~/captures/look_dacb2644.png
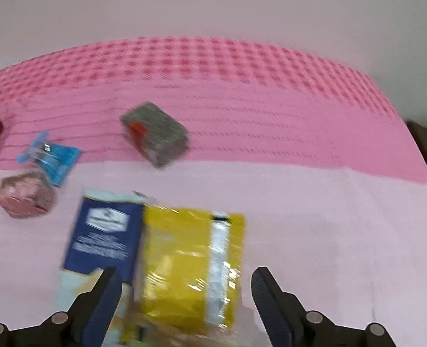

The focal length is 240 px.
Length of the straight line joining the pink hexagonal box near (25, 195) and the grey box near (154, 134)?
4.7 inches
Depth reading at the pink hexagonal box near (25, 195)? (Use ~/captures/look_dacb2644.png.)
5.6 inches
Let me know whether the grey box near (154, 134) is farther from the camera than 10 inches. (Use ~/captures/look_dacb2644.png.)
no
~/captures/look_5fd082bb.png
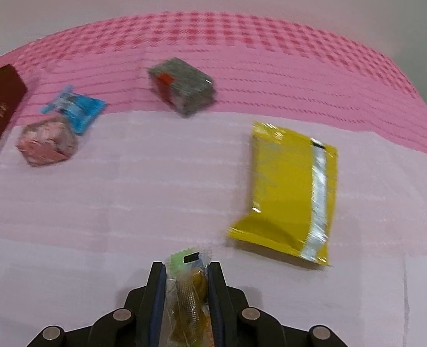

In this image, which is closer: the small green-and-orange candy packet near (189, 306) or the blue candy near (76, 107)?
the small green-and-orange candy packet
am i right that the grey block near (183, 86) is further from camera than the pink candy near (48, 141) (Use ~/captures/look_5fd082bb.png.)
yes
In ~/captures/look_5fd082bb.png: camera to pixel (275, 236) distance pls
5.3 inches
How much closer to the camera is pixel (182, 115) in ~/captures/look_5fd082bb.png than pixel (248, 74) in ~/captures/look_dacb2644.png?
4.2 inches
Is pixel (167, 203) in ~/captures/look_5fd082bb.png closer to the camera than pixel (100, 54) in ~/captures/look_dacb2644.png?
yes
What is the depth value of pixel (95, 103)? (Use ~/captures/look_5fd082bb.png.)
7.9 inches
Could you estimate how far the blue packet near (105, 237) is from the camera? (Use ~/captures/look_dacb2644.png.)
5.7 inches
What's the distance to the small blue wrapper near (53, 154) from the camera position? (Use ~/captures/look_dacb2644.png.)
7.1 inches
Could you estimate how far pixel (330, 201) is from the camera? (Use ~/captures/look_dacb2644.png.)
8.1 inches
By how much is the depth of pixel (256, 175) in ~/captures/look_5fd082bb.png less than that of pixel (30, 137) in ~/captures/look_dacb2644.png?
2.5 inches
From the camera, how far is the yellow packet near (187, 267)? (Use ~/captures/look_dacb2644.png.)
5.5 inches
